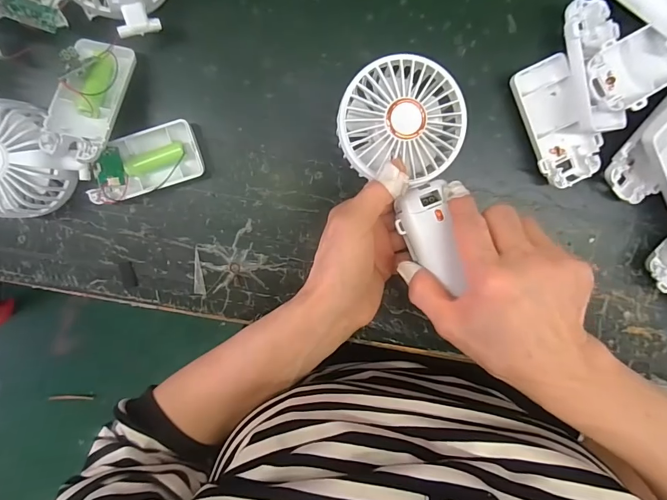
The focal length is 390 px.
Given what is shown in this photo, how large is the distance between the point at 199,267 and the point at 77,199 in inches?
4.45

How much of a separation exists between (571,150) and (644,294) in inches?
5.44

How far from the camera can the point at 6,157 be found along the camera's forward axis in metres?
0.261

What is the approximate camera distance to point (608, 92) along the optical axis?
30.2 centimetres

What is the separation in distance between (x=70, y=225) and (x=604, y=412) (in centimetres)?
39.7

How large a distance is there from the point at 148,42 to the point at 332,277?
0.234m

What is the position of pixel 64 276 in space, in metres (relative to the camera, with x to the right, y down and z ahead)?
(-0.231, 0.023, 0.322)

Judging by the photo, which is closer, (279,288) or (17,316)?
(279,288)

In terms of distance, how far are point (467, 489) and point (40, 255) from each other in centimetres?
35.7

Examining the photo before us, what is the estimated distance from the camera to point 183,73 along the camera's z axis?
0.301 m

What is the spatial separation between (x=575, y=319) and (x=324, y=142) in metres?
0.208

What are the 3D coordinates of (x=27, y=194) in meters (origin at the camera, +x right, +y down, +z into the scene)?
(-0.220, -0.040, 0.267)

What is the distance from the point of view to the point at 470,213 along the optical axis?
25.7 centimetres

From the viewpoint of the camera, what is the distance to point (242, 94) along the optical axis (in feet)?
1.000

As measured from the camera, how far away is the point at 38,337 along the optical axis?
3.784 feet

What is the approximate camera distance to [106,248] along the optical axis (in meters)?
0.319

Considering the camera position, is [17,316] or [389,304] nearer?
[389,304]

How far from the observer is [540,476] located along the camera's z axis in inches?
8.84

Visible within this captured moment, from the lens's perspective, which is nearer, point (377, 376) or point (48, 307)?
point (377, 376)

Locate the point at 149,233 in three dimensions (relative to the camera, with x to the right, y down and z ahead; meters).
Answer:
(-0.154, -0.014, 0.319)

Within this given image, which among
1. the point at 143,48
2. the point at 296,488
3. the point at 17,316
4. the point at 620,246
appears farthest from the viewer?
the point at 17,316

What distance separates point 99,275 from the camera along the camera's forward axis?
32.3cm

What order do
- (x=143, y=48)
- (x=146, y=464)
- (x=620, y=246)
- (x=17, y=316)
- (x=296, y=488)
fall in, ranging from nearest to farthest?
(x=296, y=488), (x=146, y=464), (x=143, y=48), (x=620, y=246), (x=17, y=316)
